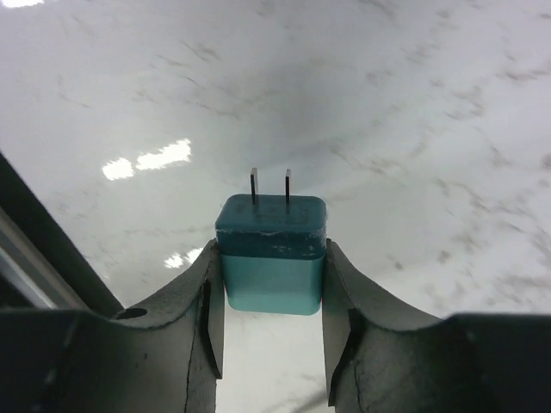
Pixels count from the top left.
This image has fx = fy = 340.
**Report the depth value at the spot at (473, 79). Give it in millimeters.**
Roughly 168 millimeters.

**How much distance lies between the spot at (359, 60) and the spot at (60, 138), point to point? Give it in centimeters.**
14.1 centimeters

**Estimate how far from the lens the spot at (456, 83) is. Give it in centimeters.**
Maybe 16.7 centimeters.

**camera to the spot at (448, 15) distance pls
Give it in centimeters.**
About 14.9 centimeters from the camera.

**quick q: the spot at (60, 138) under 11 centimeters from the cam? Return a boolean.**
False

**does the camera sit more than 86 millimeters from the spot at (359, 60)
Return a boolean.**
True

